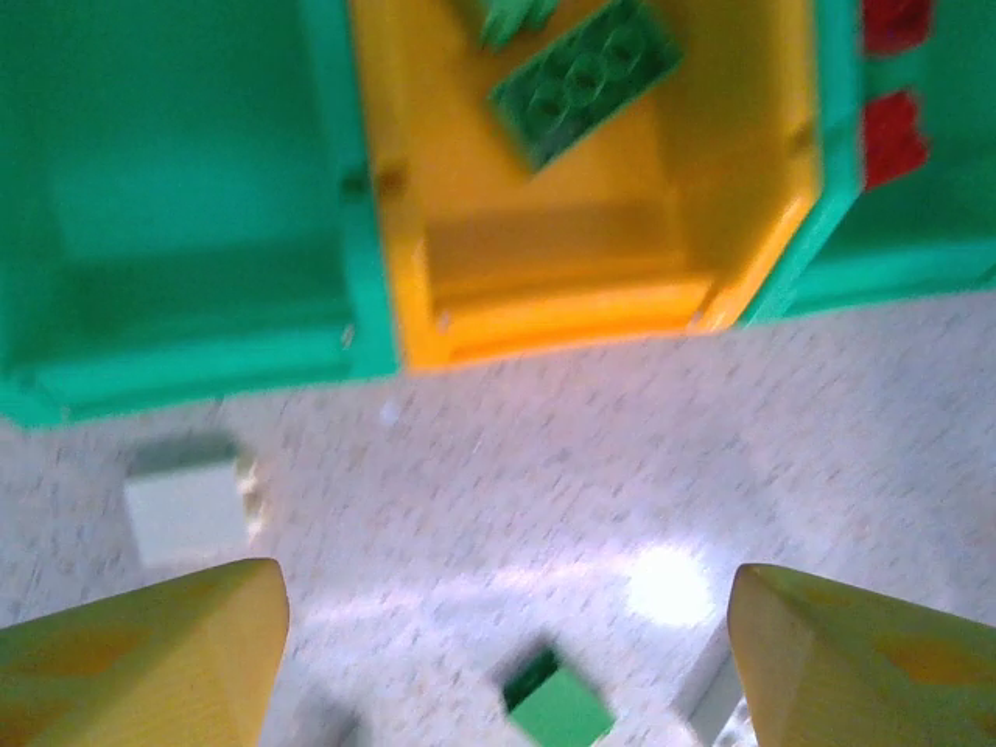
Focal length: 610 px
Putting the white brick at column 184, row 501 and the green brick at column 556, row 708 in a lunchbox without changing their sideways order in the image, on which side does the green brick at column 556, row 708 end up: left or right?
Answer:
right
Would a rule saying the gripper must be to the left of the white brick at column 184, row 501, in the camera's view, be satisfied?
Answer:
no
